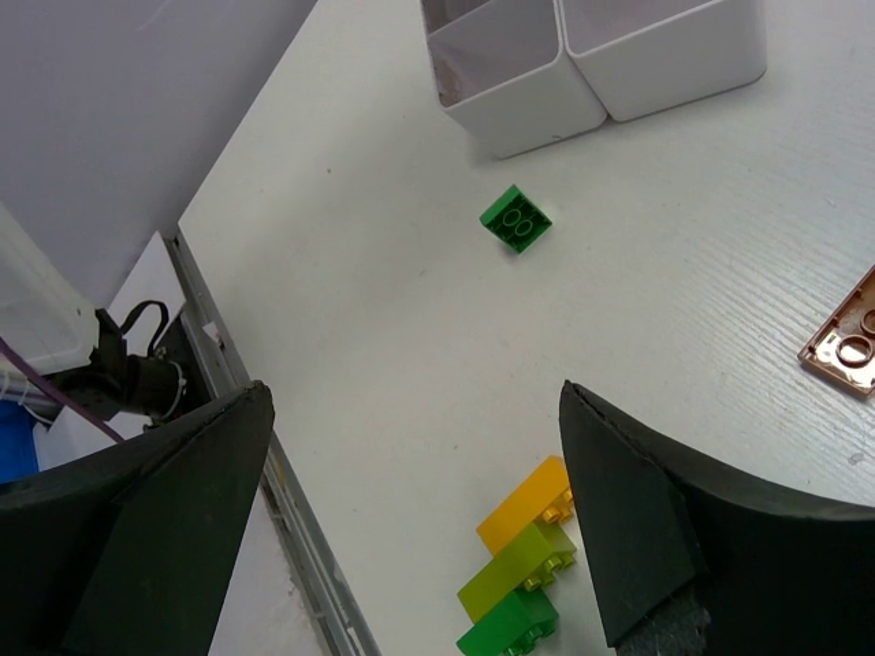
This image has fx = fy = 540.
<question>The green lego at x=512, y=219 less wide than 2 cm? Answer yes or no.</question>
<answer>no</answer>
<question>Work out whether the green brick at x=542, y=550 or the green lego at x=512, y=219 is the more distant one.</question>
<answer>the green lego</answer>
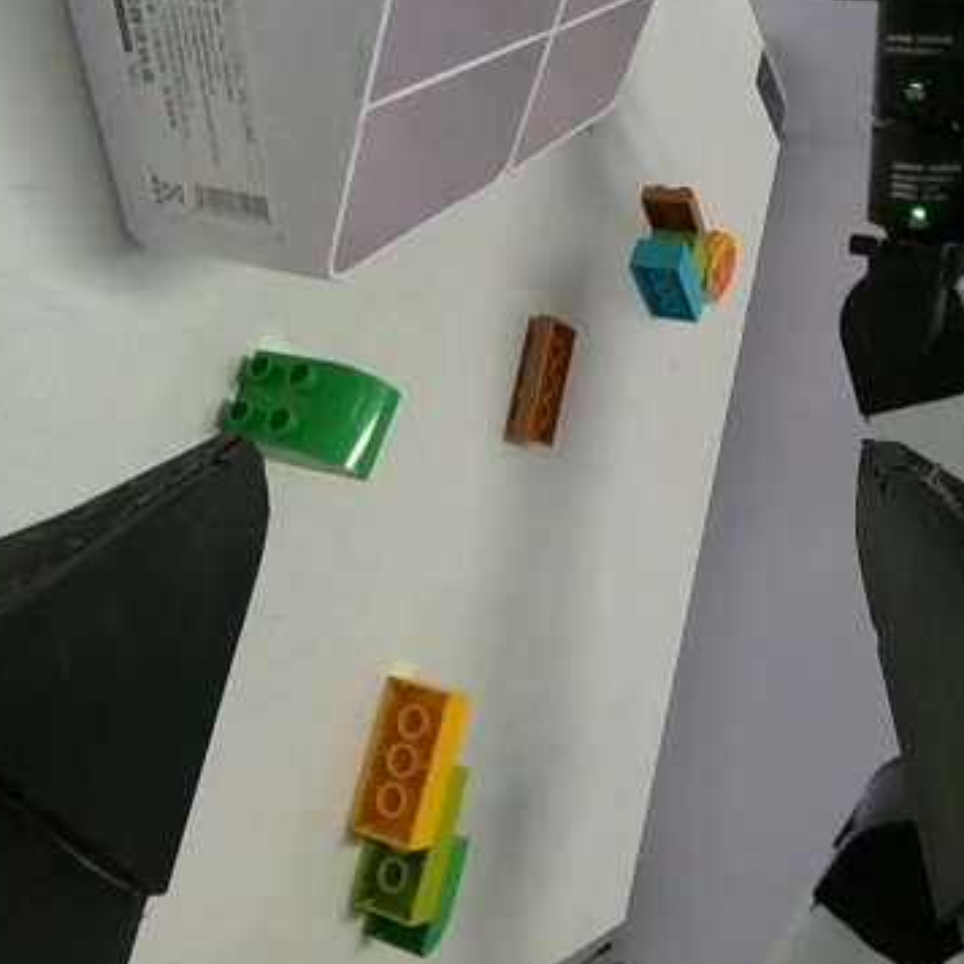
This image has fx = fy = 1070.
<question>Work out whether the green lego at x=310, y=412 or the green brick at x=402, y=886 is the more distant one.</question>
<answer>the green brick</answer>
